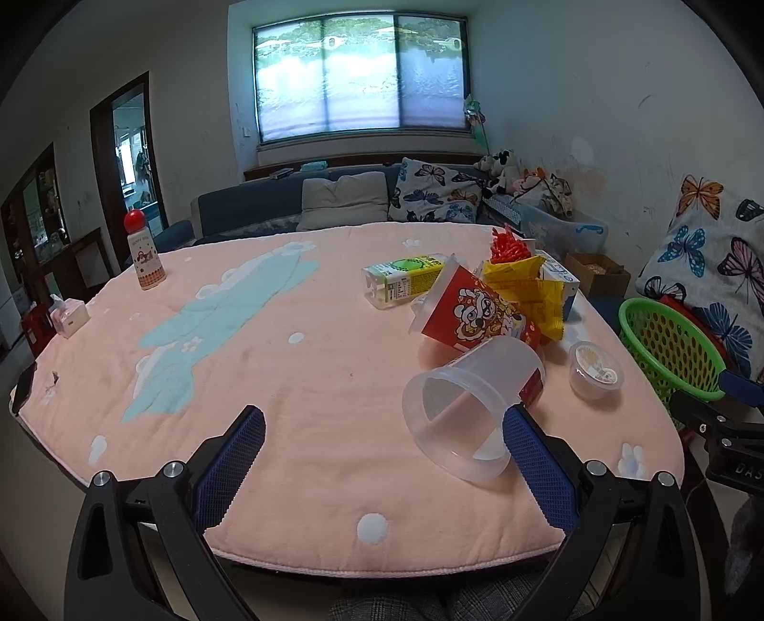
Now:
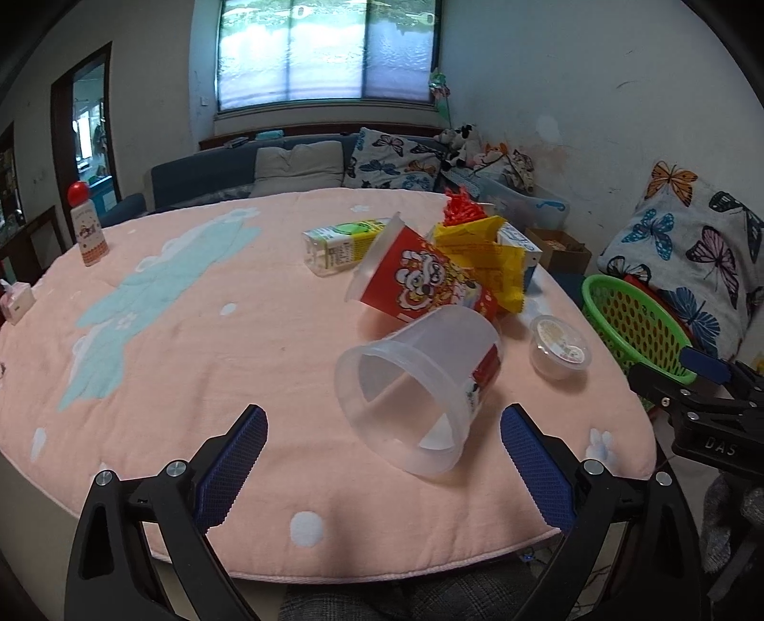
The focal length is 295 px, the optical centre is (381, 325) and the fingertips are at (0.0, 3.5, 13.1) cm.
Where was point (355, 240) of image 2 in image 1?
[412, 276]
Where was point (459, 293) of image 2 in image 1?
[507, 324]
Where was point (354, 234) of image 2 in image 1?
[410, 271]
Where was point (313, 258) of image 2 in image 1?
[373, 292]
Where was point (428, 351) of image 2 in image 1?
[483, 375]
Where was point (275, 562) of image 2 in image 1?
[341, 558]
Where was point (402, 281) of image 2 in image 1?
[459, 315]
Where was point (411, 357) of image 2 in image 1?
[470, 380]
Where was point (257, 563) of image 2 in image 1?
[324, 559]
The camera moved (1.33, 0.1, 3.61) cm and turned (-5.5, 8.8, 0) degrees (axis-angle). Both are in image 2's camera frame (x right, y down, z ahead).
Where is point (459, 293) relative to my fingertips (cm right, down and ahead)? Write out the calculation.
Match in image 1: (507, 324)
Lens distortion: small
Without the rotation = (507, 324) rotated by (5.5, -8.8, 0) degrees = (457, 296)
Disparity in y = 296 - 293 = 3 px, too small to triangulate
Estimated depth ≈ 22.6 cm
Right of the camera ≈ 6.1 cm
Down from the camera ≈ -2.6 cm
Offset = (right, down, depth) - fingertips = (6.1, -2.6, 22.6) - (0.0, 3.5, 13.1) = (6.1, -6.1, 9.5) cm
Is that point where the fingertips would close? no
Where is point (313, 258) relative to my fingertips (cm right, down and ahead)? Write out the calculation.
Match in image 1: (373, 292)
Lens distortion: too large to triangulate
Estimated depth ≈ 35.2 cm
Right of the camera ≈ -8.5 cm
Down from the camera ≈ -8.3 cm
Offset = (right, down, depth) - fingertips = (-8.5, -8.3, 35.2) - (0.0, 3.5, 13.1) = (-8.5, -11.8, 22.1) cm
Is that point where the fingertips would close? no
